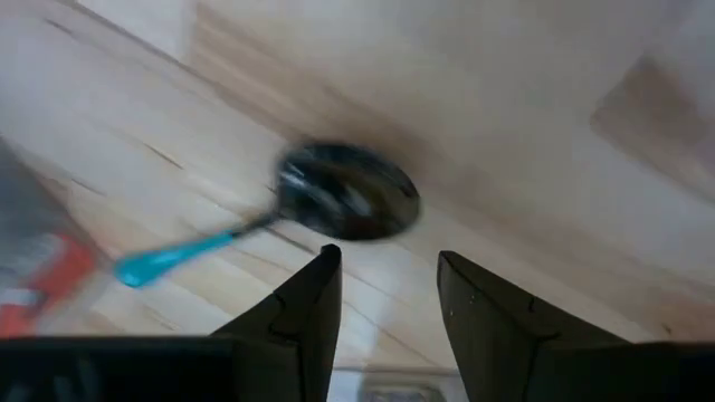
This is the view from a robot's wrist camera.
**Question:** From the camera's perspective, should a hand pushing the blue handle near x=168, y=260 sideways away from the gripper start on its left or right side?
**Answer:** right

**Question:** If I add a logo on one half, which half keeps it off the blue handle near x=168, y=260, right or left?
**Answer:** right

